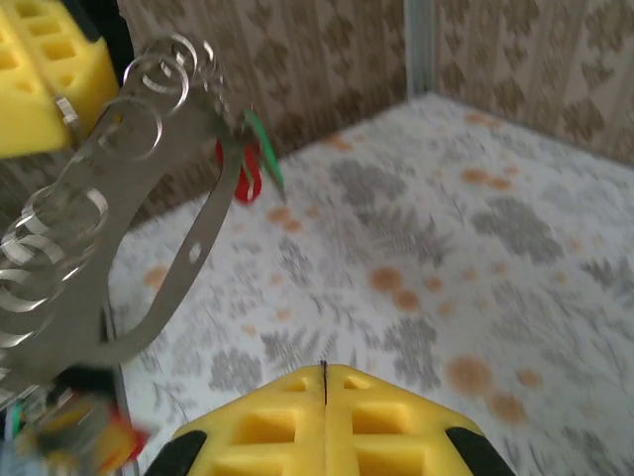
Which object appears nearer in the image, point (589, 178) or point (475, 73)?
point (589, 178)

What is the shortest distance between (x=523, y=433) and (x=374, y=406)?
0.33m

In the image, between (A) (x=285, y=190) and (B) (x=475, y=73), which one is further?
(B) (x=475, y=73)

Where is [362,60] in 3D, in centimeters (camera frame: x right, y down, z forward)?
(8.6, -36.1, 78.8)

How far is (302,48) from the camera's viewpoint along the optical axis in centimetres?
71.3

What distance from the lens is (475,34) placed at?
0.71 metres

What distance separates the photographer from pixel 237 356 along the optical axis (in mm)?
435

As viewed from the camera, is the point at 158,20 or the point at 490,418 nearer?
the point at 490,418

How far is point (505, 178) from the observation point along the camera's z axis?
1.867ft

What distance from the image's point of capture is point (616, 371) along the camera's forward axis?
346 mm

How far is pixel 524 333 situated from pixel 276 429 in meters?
0.39

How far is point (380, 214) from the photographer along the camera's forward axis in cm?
56.3

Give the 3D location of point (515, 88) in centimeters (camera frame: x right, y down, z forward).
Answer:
(35.0, -26.6, 68.6)

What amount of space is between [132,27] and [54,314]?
0.58 m

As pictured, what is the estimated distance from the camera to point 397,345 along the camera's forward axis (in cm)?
40.7

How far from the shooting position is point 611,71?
0.54 meters

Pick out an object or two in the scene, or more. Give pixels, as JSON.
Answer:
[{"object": "keyring", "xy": [150, 282]}]

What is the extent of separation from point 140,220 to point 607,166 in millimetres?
778
